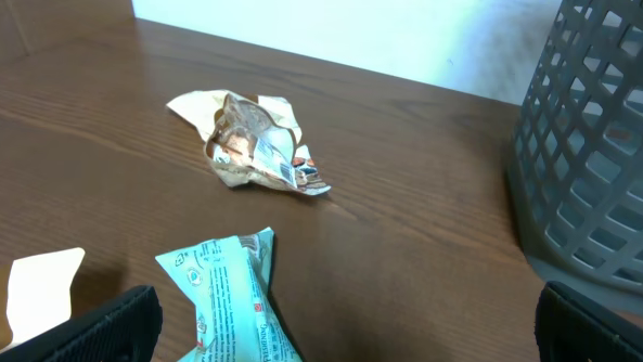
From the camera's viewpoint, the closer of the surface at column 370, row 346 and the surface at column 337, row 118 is the surface at column 370, row 346.
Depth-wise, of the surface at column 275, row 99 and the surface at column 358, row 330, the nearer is the surface at column 358, row 330.
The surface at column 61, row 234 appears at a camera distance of 0.28 m.
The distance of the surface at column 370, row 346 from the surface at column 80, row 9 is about 0.66 m.
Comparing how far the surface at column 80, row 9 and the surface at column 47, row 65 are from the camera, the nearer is the surface at column 47, row 65.
